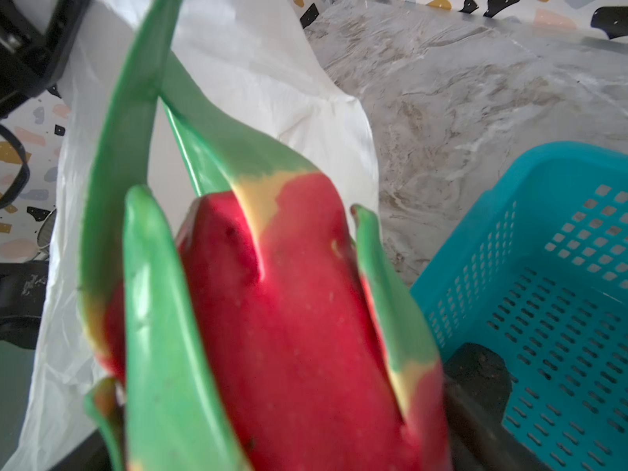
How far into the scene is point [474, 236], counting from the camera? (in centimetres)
19.7
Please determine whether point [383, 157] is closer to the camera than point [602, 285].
no
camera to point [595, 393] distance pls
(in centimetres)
21.9
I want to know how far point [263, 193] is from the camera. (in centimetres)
6.7
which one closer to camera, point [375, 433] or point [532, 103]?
point [375, 433]
